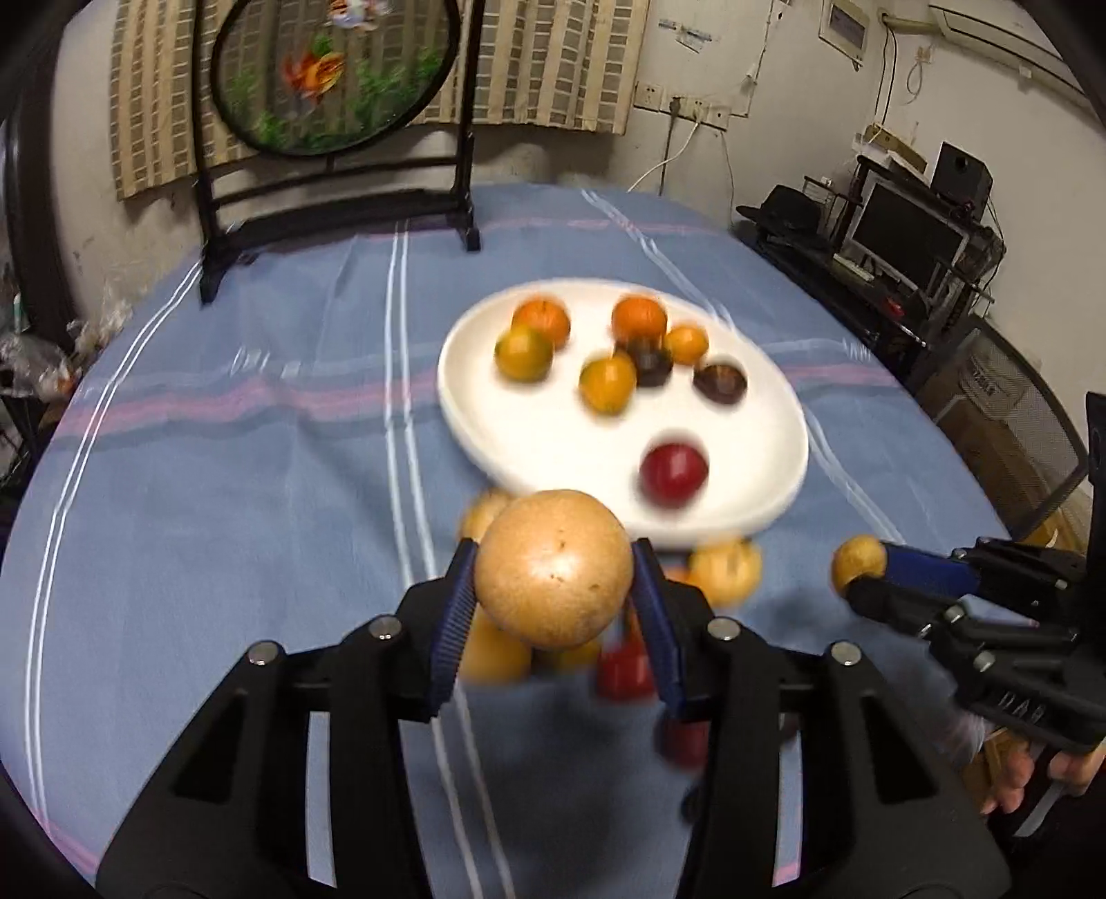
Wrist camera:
In the picture, would the white plate seen at (531, 435) be moved right or left to get to the dark fruit seen at (719, 382)?
right

Is the tan fruit seen at (554, 563) too wide to go between the gripper's fingers at their full opening of 0.06 metres? Reply YES or NO.
NO

If someone dragged the white plate seen at (531, 435) to the tan fruit seen at (554, 563), would that drag bring the object closer to the camera or farther from it?
closer

